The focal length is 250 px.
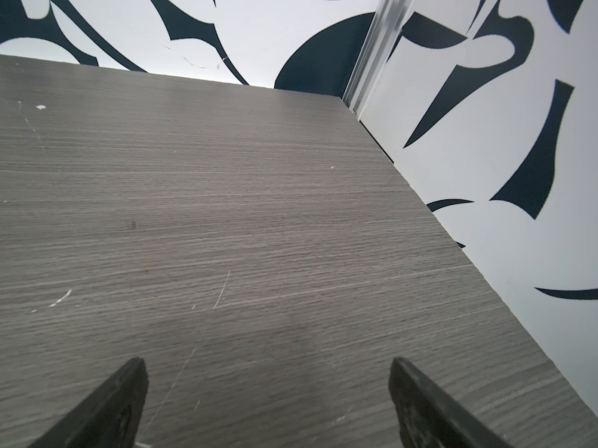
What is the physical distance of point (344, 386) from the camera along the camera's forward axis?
0.484ft

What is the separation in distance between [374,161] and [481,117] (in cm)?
13.0

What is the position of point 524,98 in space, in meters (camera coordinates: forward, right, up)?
(0.291, 0.233, 0.122)

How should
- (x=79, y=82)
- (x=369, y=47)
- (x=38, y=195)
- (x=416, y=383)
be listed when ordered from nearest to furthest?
(x=416, y=383), (x=38, y=195), (x=79, y=82), (x=369, y=47)

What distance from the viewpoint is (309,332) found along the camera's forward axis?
0.528 ft

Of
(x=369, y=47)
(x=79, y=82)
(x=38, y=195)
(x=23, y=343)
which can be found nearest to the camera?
(x=23, y=343)

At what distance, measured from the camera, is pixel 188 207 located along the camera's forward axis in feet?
0.644

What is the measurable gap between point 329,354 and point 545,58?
33.8 cm

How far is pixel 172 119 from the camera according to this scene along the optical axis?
0.271m

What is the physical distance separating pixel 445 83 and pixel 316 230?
11.56 inches

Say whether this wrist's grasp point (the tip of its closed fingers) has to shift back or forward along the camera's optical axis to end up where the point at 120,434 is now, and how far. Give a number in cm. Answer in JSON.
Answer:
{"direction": "back", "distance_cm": 2.5}

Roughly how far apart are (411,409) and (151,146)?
10.39 inches

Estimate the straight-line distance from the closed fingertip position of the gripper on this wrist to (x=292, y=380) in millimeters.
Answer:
56

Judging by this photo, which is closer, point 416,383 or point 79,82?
point 416,383

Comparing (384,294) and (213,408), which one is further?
(384,294)

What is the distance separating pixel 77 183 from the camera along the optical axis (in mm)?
179

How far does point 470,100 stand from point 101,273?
42.2 cm

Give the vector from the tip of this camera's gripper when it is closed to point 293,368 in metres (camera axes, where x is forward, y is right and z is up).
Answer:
(0.050, 0.006, -0.026)

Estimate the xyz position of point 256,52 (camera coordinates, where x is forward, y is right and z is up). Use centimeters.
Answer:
(37.8, -6.7, 24.4)

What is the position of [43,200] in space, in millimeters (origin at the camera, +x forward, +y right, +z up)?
(161, -184, 16)

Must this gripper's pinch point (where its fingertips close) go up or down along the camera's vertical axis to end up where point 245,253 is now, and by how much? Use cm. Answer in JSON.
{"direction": "up", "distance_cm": 3.1}

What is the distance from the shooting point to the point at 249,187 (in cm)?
23.5

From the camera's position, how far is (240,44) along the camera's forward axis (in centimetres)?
36.4

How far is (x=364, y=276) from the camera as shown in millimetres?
208

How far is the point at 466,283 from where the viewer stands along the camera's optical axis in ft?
0.784

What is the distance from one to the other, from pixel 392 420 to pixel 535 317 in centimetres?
23.3

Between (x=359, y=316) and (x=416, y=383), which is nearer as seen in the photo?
(x=416, y=383)
